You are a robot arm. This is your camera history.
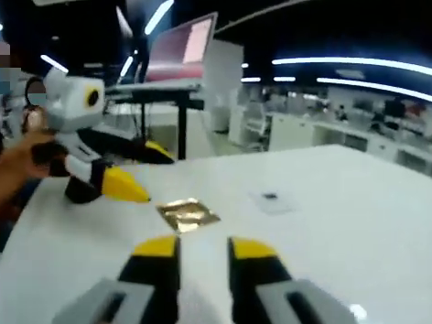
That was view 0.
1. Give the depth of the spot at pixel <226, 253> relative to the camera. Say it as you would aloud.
seven inches
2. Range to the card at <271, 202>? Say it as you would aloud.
eleven inches
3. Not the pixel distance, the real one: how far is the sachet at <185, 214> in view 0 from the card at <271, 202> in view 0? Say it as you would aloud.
five inches
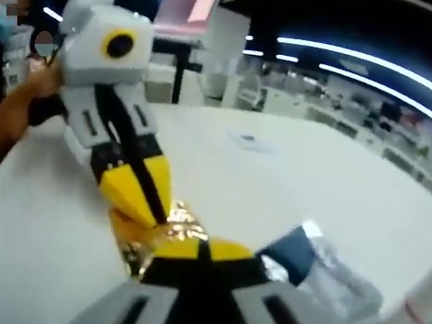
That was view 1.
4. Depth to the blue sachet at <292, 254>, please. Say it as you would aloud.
five inches
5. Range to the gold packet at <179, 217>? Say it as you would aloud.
six inches
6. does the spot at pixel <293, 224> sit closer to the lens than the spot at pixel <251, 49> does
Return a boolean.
true
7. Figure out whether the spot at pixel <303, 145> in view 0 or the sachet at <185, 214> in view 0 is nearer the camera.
the sachet at <185, 214> in view 0
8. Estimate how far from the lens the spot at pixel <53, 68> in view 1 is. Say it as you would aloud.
four inches
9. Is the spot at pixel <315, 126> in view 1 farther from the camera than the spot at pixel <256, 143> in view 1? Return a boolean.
true
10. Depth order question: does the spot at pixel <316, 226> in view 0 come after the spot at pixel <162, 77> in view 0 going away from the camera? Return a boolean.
false
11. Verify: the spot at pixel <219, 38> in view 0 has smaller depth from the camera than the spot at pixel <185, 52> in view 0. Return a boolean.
false
